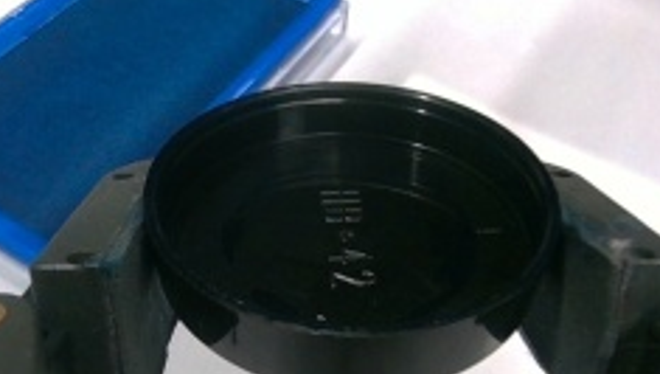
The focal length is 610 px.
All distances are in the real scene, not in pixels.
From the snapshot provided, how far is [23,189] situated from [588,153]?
0.549ft

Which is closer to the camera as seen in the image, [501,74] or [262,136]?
[262,136]

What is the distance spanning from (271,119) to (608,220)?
0.191ft

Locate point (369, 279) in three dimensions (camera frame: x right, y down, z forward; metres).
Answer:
(0.006, 0.015, 0.097)

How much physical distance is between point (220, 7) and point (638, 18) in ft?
0.52

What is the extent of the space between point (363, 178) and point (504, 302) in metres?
0.04

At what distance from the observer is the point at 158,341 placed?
90mm

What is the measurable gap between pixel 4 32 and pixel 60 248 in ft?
0.47

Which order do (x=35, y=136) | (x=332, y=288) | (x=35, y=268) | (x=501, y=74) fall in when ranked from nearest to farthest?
1. (x=35, y=268)
2. (x=332, y=288)
3. (x=35, y=136)
4. (x=501, y=74)

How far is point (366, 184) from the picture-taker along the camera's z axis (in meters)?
0.11

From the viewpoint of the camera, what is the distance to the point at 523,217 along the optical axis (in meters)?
0.10

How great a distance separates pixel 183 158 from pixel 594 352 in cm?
6.8

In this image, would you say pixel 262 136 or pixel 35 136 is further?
pixel 35 136

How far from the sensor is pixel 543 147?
197 millimetres

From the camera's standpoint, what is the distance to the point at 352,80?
0.21m

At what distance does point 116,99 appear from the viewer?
17.8 cm

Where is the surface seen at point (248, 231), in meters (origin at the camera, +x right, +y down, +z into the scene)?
(-0.014, 0.008, 0.105)

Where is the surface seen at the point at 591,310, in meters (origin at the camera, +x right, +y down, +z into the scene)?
(0.035, 0.017, 0.082)

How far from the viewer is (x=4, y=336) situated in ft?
0.22

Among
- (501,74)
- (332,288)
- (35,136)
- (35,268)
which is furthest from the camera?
(501,74)

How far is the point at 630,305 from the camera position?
3.04 inches

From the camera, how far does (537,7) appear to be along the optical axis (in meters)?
0.24
